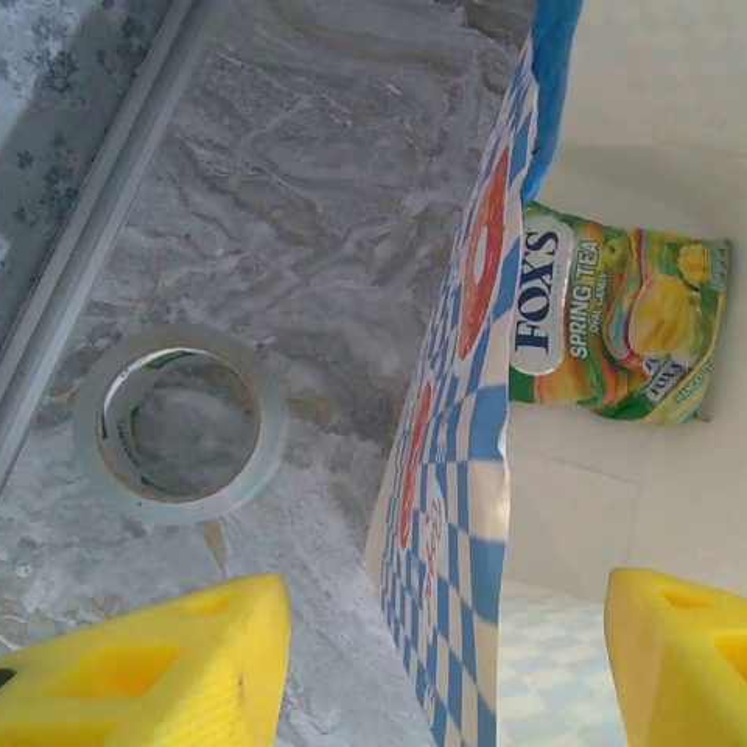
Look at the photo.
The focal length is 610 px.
The distance separating the green-yellow snack packet from the fingertips is 30cm.
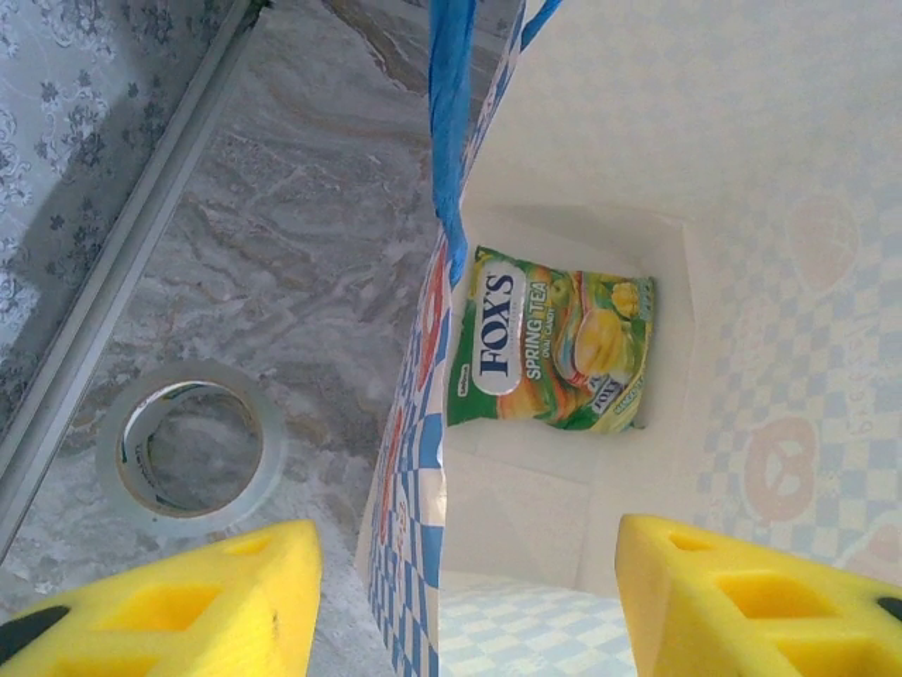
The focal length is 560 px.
The distance separating the tape roll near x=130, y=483 from the fingertips is 30cm.
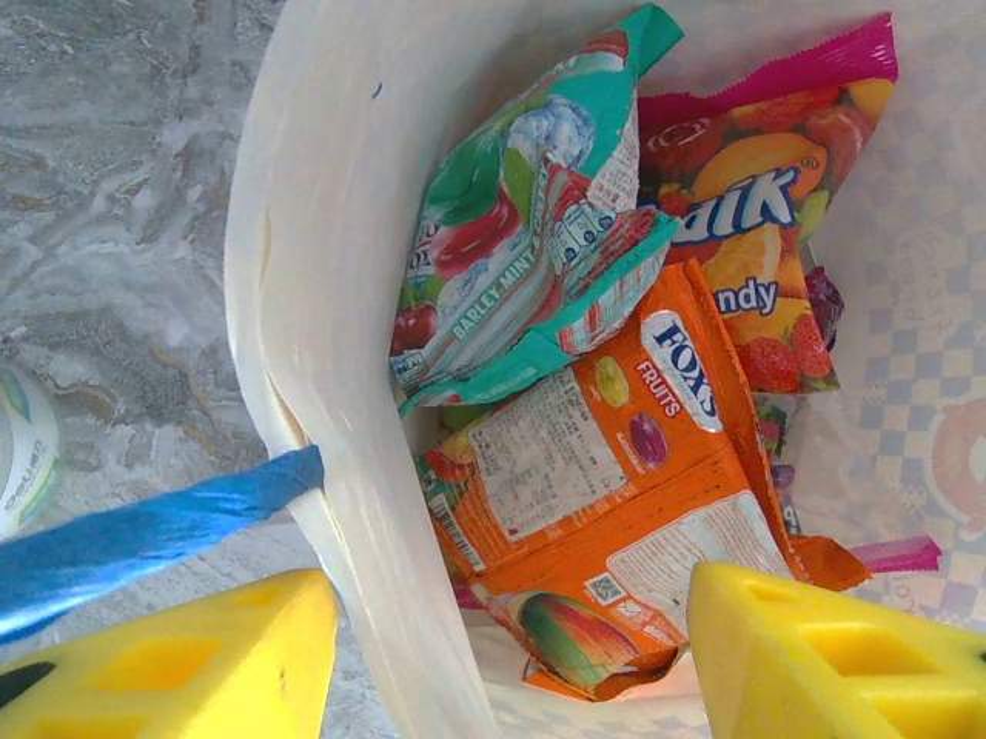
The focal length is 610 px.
The distance separating the orange fruit-candy packet near x=580, y=499 from the fingertips is 13cm.
